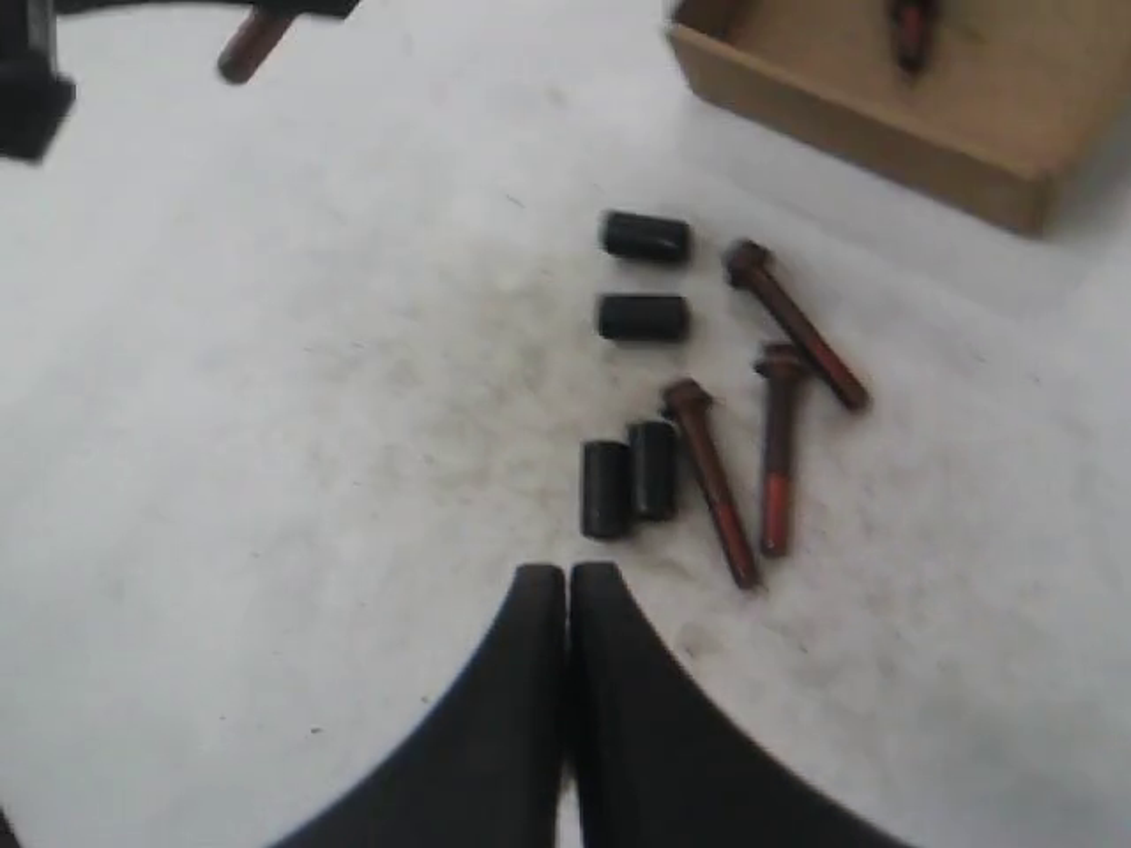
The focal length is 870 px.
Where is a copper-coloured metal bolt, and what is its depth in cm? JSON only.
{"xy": [783, 370], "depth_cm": 31.5}
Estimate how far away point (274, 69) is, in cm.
47.5
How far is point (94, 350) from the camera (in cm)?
45.0
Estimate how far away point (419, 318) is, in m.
0.39
